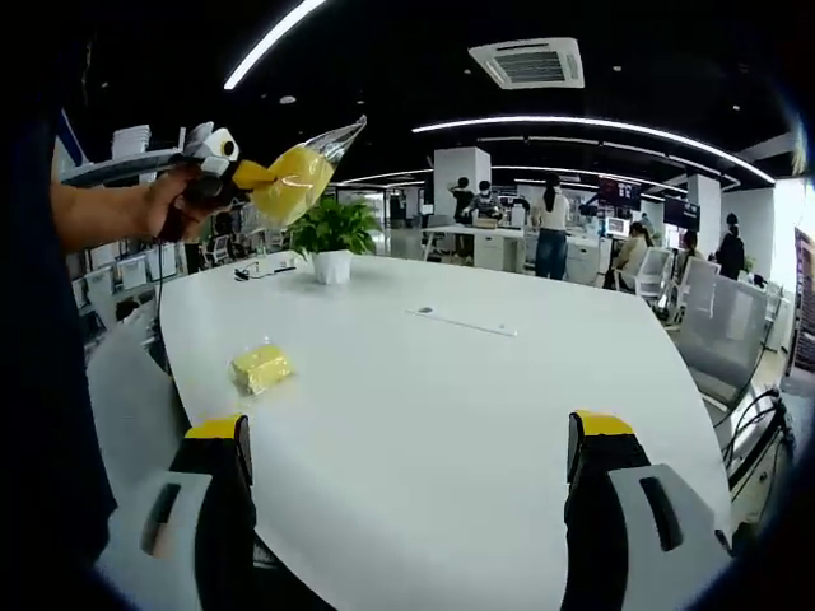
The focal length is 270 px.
> Planning a pinch grasp: is the white pot at (333, 266) narrower than the 0.3 metres finger gap? Yes or no?
yes
> Estimate how far from the lens the white pot at (333, 266) is. I need it in meters.
The camera is 0.954 metres from the white pot at (333, 266).
